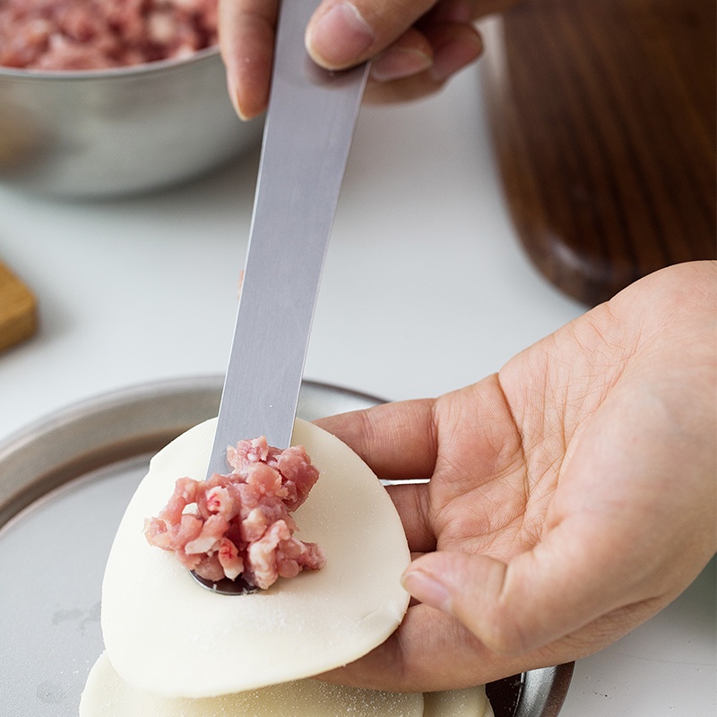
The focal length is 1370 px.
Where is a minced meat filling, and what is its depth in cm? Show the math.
Location: (241, 517)
Edges: (151, 544), (318, 476)
Size in the image = √((318 - 151)² + (544 - 476)²) = 180 px
Real size ≈ 5.0 cm
Distance from the camera = focal length × real size / size in the image = 1370 × 5.0 / 180 = 38.1 cm
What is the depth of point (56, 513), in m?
0.462
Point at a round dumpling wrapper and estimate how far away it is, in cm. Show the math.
Location: (260, 621)
Edges: (104, 634), (405, 538)
Size in the image = √((405 - 104)² + (634 - 538)²) = 316 px
Real size ≈ 8.8 cm
Distance from the camera = focal length × real size / size in the image = 1370 × 8.8 / 316 = 38.2 cm
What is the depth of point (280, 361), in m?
0.427
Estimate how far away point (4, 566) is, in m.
0.444
